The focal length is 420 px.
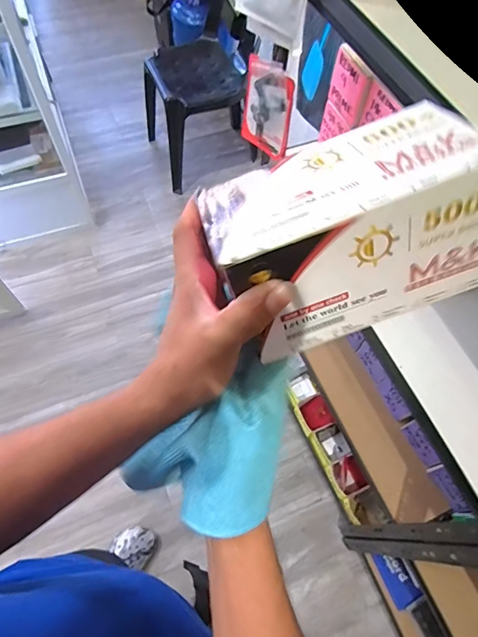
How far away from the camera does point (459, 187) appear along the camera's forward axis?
23.4 centimetres

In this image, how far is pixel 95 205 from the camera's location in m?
1.818

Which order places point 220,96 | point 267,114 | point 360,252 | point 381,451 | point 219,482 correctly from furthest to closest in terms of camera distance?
1. point 220,96
2. point 381,451
3. point 267,114
4. point 219,482
5. point 360,252

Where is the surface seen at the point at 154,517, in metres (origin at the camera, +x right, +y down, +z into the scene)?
(-0.256, 0.607, 1.266)

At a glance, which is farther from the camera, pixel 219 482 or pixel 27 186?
pixel 27 186

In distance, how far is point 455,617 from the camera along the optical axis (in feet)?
3.104

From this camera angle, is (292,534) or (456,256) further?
(292,534)

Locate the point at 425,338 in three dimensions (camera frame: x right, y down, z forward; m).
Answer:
(0.293, 0.032, 0.651)

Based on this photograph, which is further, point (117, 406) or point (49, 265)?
point (49, 265)

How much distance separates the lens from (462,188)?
23.4 centimetres

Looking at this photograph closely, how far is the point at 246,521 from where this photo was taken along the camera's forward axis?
290 mm

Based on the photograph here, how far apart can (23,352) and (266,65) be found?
1.288 meters

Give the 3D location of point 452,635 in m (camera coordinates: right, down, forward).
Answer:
(0.482, 0.717, 0.941)

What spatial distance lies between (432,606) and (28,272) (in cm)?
169.0

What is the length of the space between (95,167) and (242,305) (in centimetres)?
193.7

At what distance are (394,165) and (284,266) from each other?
0.302 ft

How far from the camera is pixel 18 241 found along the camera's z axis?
65.43 inches

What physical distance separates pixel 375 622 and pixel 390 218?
1.348 metres

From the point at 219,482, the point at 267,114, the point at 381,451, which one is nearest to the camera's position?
the point at 219,482

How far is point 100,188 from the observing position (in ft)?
6.189

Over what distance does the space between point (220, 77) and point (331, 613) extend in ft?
6.124

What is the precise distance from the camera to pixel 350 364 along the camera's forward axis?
100.5 cm

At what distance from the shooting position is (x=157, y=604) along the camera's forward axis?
0.345 metres
